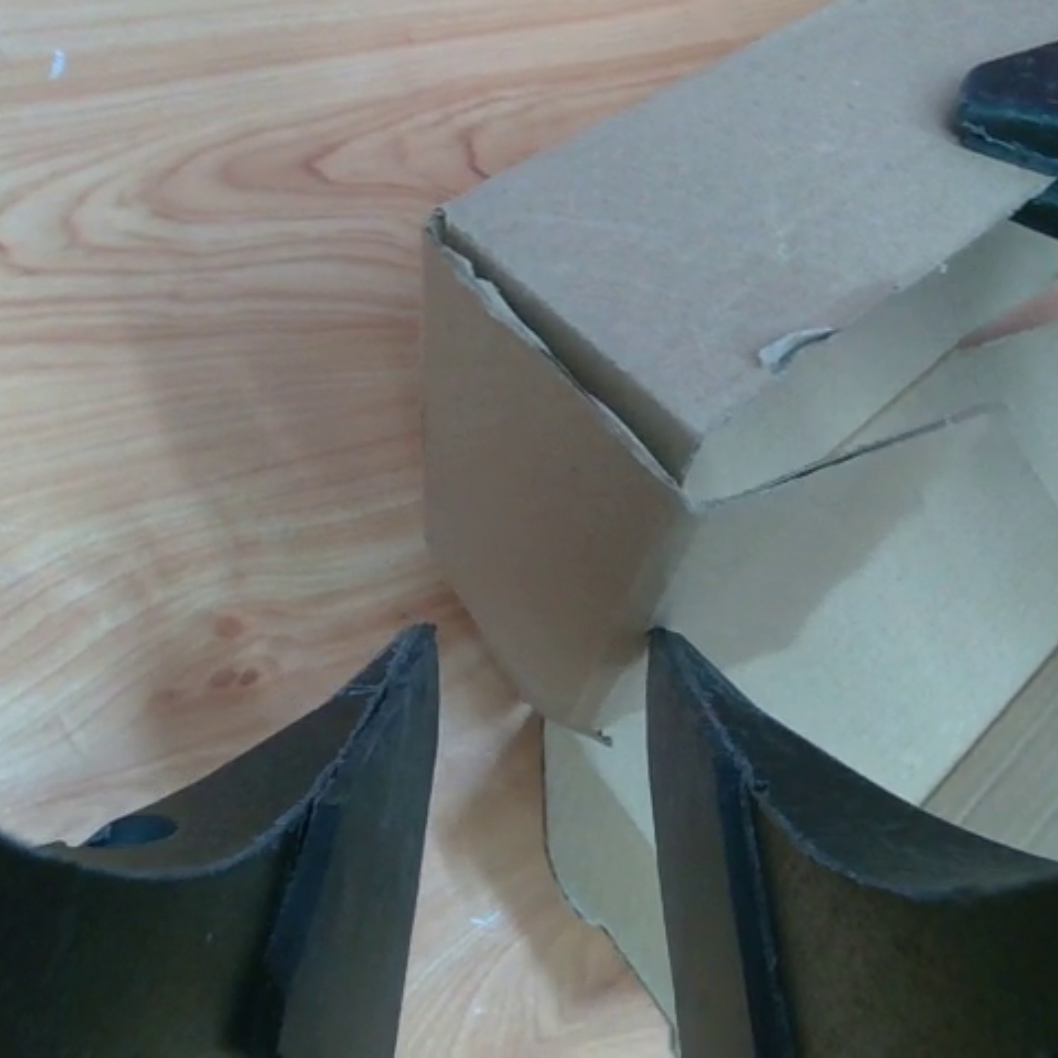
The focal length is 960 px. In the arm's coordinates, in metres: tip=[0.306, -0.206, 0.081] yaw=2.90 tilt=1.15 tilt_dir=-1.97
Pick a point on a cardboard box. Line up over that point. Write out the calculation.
Cardboard box: pixel (741, 468)
Going straight down, the gripper lands at: (436, 682)
Gap right in the image ≈ 0.078 m
Gap up in the image ≈ 0.058 m
Image right, in the arm's axes = (cos(yaw), sin(yaw)) = (cos(2.90), sin(2.90)) = (-0.971, 0.239)
Image up, in the arm's axes = (-sin(yaw), cos(yaw)) = (-0.239, -0.971)
Move = gap right × image right + gap up × image up = 0.078 × (-0.971, 0.239) + 0.058 × (-0.239, -0.971) = (-0.090, -0.038) m
Goal = tip + move = (0.306, -0.206) + (-0.090, -0.038) = (0.216, -0.244) m
Length of the move = √((-0.090)² + (-0.038)²) = 0.098 m
Lined up before the move (within 0.02 m)? 0.098 ≥ 0.02, so no
